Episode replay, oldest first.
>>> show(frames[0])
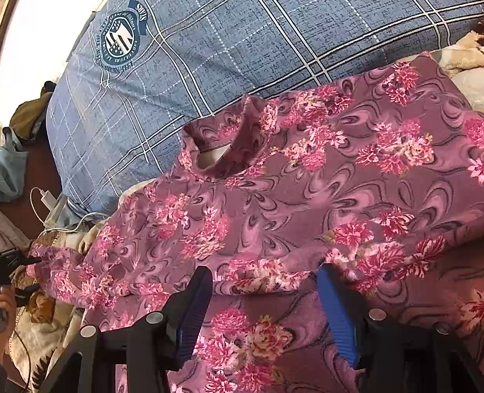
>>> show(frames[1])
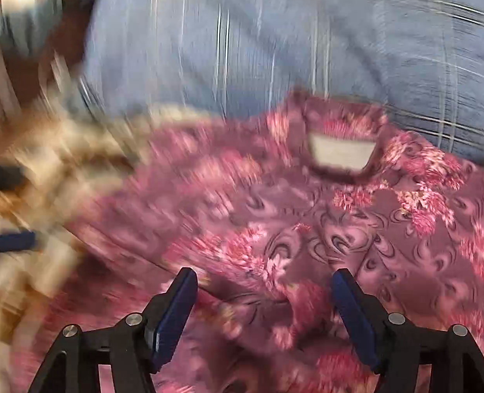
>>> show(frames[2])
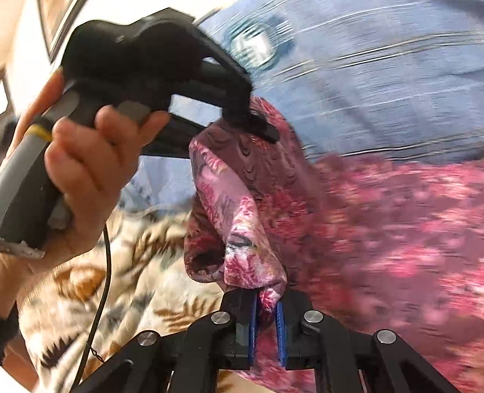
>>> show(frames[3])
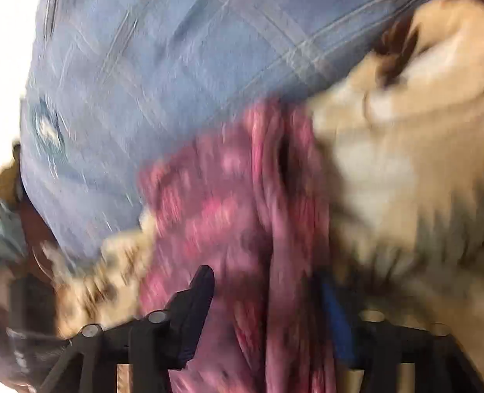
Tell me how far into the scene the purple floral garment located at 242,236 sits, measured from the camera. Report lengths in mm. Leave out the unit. 115
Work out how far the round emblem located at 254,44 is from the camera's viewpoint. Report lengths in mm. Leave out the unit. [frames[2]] 367
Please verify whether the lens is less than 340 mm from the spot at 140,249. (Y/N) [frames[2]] N
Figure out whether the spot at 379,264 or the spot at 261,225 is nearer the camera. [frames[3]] spot at 379,264
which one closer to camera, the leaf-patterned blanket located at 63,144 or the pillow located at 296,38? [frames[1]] pillow
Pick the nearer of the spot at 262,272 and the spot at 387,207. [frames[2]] spot at 262,272
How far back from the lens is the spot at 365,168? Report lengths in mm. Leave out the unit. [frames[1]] 205
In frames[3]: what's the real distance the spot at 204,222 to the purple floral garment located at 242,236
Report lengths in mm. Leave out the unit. 43
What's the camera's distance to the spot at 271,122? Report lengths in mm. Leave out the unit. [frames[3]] 142
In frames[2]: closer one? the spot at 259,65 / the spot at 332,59 spot at 332,59
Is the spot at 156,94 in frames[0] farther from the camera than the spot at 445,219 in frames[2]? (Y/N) Y
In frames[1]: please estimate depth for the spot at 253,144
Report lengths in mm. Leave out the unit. 247
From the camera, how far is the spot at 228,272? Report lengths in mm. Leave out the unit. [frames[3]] 109
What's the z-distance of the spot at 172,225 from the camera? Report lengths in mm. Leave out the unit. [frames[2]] 458
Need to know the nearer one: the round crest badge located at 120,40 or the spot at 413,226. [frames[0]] spot at 413,226
